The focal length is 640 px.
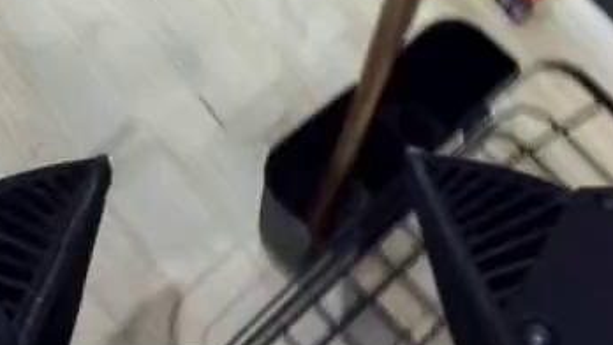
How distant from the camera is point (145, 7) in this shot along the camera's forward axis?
0.457 meters

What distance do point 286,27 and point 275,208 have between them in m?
0.204

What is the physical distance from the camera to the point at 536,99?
1.658 feet

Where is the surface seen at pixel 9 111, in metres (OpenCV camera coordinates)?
(-0.200, -0.040, 0.416)

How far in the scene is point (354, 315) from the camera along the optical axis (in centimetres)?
42.6

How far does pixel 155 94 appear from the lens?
0.441 m

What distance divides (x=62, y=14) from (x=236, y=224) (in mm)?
196

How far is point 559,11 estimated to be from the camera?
53.2cm

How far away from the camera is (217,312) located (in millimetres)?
412

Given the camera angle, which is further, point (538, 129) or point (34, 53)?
point (538, 129)

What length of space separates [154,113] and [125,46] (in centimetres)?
5.5

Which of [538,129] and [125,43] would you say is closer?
[125,43]

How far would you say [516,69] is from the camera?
0.352 m

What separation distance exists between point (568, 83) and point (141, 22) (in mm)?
329

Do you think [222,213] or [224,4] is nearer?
[222,213]

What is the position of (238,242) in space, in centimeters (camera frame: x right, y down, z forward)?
(-4.5, 4.5, 42.7)

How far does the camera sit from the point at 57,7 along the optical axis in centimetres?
44.3

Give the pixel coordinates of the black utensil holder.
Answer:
(383, 148)
